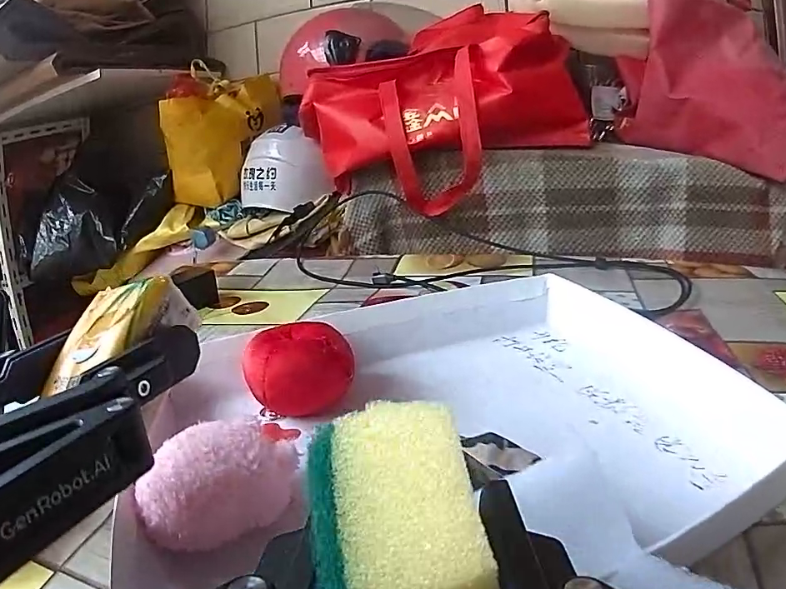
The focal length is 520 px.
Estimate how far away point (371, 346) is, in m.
0.356
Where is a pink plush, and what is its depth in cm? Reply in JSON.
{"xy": [221, 478], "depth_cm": 19.6}
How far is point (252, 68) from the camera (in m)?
0.970
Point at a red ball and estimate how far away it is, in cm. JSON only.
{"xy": [295, 365], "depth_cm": 28.2}
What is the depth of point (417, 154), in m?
0.652
